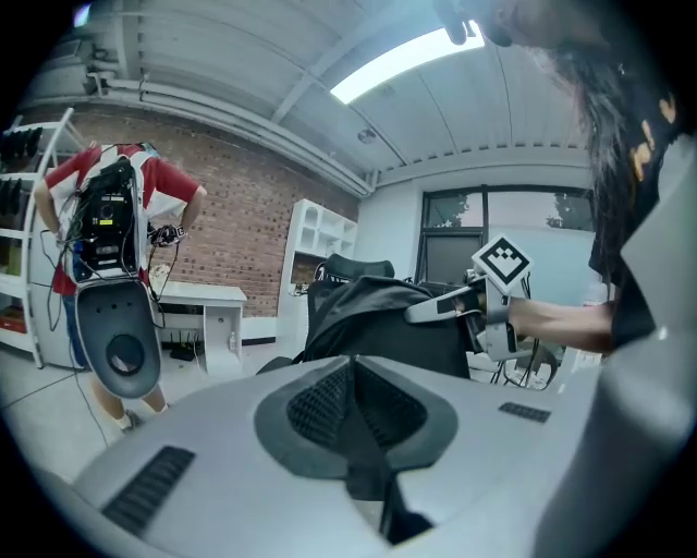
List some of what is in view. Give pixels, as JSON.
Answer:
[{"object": "bag", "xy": [376, 315]}]

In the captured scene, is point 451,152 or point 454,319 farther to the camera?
point 451,152

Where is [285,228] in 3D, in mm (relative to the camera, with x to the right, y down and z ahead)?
(-820, -634, 1990)

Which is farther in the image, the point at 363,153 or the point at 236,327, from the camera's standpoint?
the point at 363,153

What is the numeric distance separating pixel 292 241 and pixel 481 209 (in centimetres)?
249.5

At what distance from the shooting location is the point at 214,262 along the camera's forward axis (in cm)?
145.2

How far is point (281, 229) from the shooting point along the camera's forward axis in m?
1.952

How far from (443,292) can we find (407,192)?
1.540 meters

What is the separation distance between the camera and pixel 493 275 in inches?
6.39

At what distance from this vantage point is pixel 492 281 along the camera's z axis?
16.3 cm

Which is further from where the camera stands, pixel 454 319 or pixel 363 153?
pixel 363 153

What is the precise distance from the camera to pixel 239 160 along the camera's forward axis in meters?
1.426

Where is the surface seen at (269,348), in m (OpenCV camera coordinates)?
(-1.006, 0.891, 1.854)

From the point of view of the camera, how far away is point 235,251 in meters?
1.602

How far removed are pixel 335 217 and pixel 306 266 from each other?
79.3 centimetres

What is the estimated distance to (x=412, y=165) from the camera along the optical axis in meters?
2.060

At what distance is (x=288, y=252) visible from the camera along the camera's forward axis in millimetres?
1920

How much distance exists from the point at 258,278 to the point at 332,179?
1.773 m
